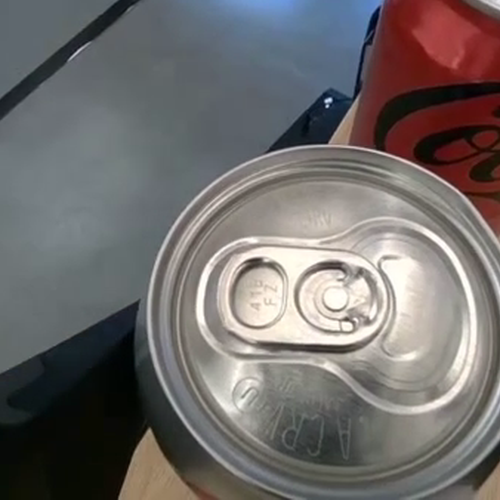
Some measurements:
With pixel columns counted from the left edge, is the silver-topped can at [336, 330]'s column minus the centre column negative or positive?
Positive.
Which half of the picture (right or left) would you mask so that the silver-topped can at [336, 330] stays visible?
Left.
